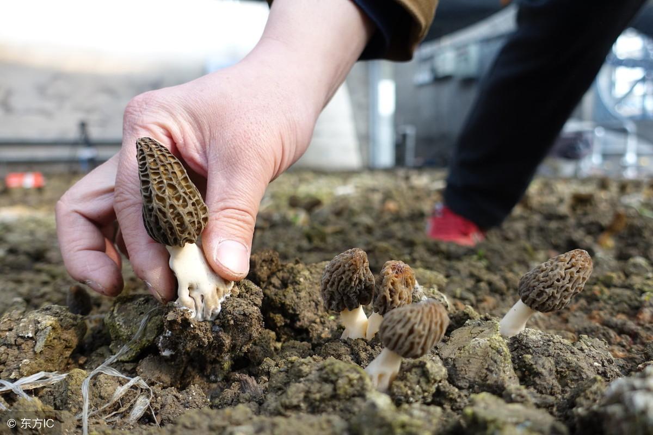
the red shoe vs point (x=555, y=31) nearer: point (x=555, y=31)
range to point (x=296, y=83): 75.3 cm
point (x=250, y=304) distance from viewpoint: 66.7 cm
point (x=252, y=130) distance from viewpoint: 69.1 cm
